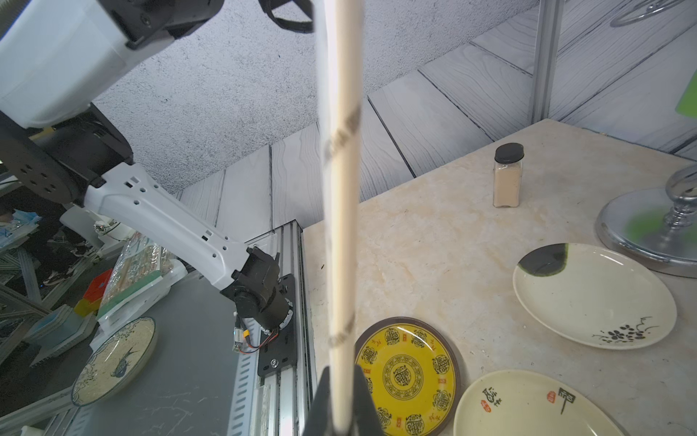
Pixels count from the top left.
Sanity check: how long is the spice jar really (centimetres)? Digits only.
Answer: 10.8
